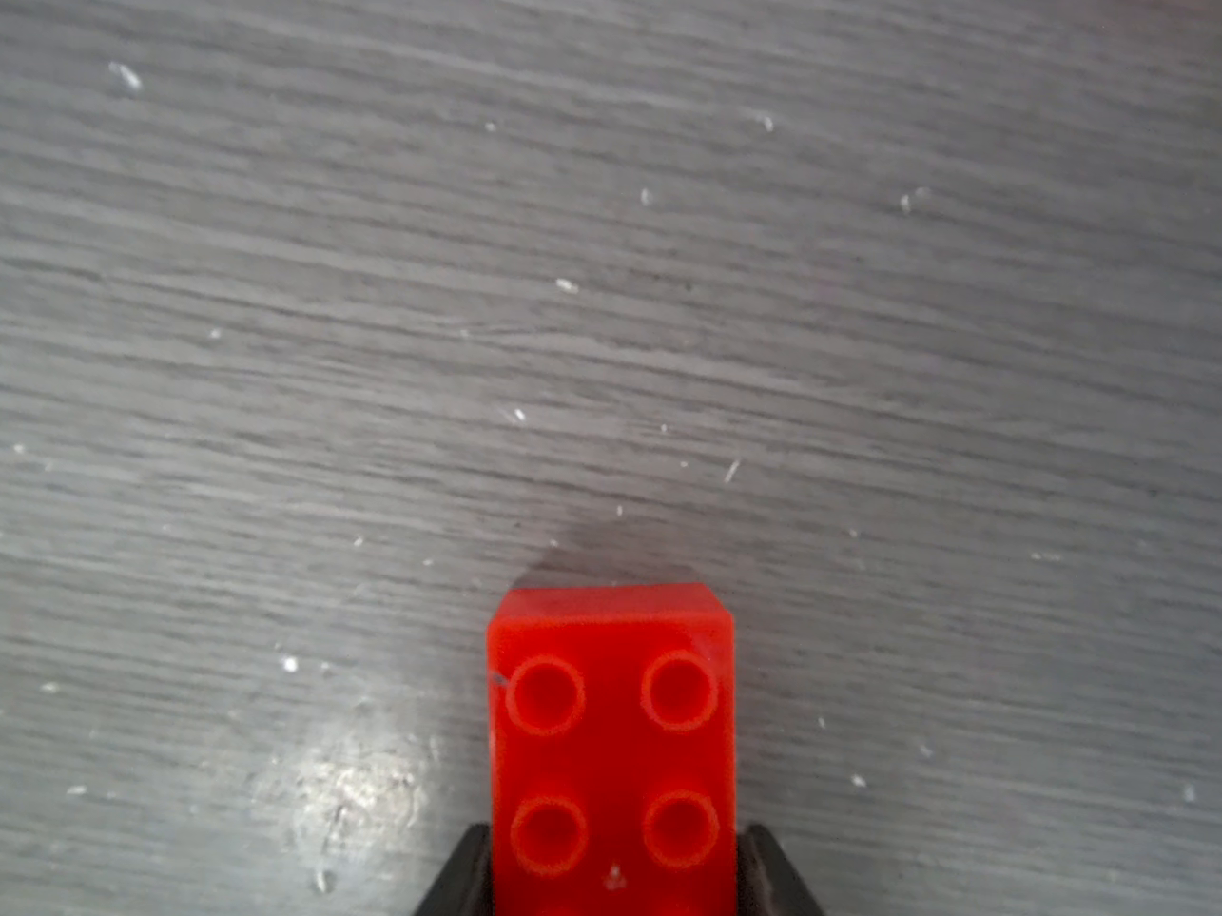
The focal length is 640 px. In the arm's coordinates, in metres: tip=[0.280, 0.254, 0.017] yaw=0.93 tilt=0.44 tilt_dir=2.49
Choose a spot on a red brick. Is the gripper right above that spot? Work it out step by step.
Red brick: at (613, 706)
Spot straight below the gripper: (632, 854)
Gap right in the image ≈ -0.003 m
Gap up in the image ≈ 0.028 m
Image right, in the arm's axes = (cos(yaw), sin(yaw)) = (cos(0.93), sin(0.93)) = (0.598, 0.802)
Image up, in the arm's axes = (-sin(yaw), cos(yaw)) = (-0.802, 0.598)
Move = gap right · image right + gap up · image up = -0.003 · (0.598, 0.802) + 0.028 · (-0.802, 0.598) = (-0.024, 0.014) m
New position = tip + move = (0.280, 0.254) + (-0.024, 0.014) = (0.256, 0.268) m
Distance to move = √((-0.024)² + 0.014²) = 0.028 m
Lined up (within 0.02 m)? 0.028 ≥ 0.02, so no
